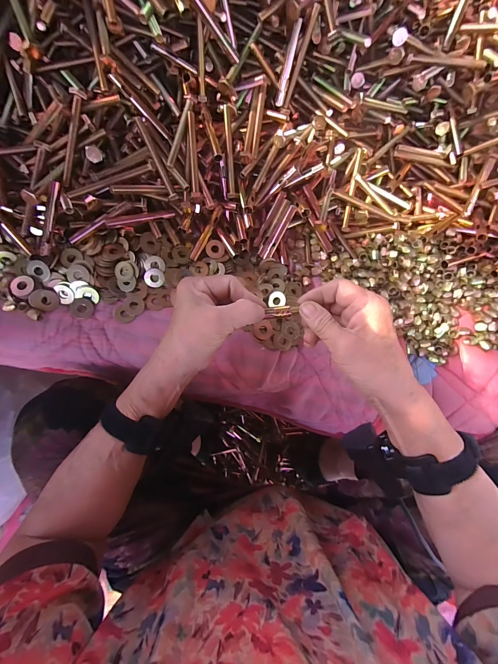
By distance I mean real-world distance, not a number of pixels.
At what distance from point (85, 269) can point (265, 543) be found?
0.371 metres

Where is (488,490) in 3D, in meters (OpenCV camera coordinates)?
(0.201, 0.133, 0.240)

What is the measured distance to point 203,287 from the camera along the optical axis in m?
0.266

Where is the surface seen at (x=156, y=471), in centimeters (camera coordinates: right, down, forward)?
(-11.3, 17.0, 35.0)

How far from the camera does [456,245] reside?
0.407m

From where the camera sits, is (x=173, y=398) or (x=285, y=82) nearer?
(x=173, y=398)

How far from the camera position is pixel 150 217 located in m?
0.360

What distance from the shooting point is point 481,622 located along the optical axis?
0.215 meters

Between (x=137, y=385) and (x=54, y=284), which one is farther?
(x=54, y=284)

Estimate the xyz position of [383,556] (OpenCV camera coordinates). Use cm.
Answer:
(13.4, 22.4, 28.6)

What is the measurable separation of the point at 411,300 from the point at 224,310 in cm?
27.5

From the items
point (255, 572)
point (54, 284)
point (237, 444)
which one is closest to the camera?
point (255, 572)

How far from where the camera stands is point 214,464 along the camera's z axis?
728mm

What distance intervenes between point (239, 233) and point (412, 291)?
245 millimetres

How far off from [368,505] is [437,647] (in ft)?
0.819

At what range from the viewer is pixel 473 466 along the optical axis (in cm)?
24.5

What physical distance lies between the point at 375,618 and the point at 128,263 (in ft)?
1.347

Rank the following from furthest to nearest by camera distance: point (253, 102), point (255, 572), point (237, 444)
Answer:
point (237, 444) > point (253, 102) > point (255, 572)

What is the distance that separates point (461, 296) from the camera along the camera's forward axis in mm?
409

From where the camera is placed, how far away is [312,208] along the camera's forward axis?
400 mm

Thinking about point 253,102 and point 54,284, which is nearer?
point 54,284

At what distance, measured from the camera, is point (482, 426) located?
1.245ft

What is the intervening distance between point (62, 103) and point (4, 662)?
0.469 meters
